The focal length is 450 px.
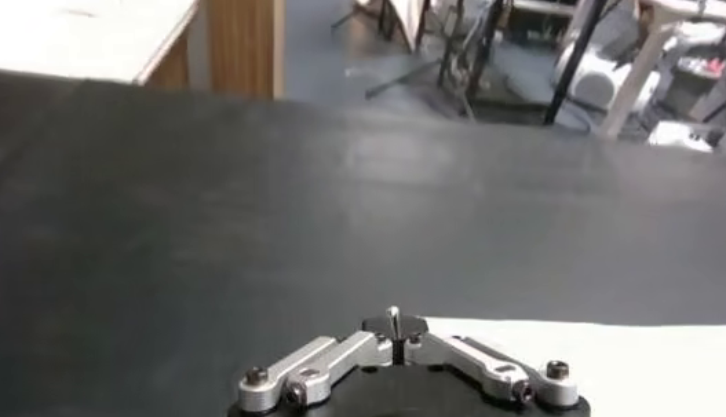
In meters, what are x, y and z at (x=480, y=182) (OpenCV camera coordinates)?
(0.100, -0.022, 0.384)

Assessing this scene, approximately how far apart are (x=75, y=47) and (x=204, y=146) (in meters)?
0.239

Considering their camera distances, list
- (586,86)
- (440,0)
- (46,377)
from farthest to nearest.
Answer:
(440,0)
(586,86)
(46,377)

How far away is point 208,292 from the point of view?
25.2cm

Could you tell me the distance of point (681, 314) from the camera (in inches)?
11.67

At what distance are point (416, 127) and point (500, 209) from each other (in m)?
0.128

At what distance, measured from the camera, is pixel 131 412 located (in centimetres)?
19.6

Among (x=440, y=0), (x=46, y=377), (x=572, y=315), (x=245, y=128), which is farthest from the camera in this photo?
(x=440, y=0)

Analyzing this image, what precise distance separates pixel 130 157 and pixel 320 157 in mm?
141

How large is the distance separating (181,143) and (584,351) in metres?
0.320

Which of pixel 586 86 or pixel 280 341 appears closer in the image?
pixel 280 341

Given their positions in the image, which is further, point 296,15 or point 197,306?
point 296,15

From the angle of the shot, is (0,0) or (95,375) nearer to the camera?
(95,375)

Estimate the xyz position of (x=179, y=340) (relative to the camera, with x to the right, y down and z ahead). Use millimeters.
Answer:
(-92, 66, 227)

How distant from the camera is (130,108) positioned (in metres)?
0.389

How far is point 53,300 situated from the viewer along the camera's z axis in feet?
0.767

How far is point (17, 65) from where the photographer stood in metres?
0.428

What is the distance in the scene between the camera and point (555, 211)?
0.367m

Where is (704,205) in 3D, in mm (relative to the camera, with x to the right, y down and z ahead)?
(320, -3, 412)

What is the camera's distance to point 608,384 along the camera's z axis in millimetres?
242

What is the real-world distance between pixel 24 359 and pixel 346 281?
161 millimetres

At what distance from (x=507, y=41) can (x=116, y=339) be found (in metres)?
3.709

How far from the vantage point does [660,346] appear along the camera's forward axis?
0.883 feet
